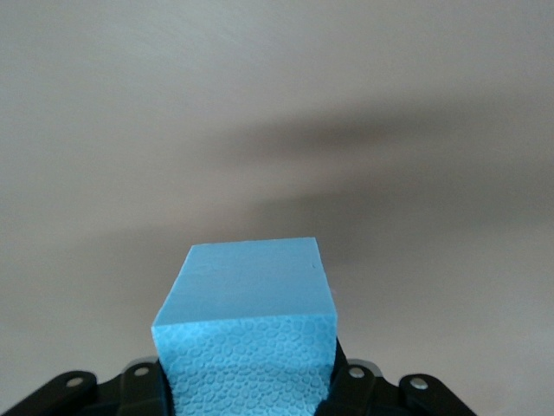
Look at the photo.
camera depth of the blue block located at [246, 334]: 0.117 m
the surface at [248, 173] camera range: 0.294 m
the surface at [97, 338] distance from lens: 0.369 m
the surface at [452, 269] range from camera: 0.332 m
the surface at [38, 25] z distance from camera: 0.245 m
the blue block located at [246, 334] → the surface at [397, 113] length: 0.224 m
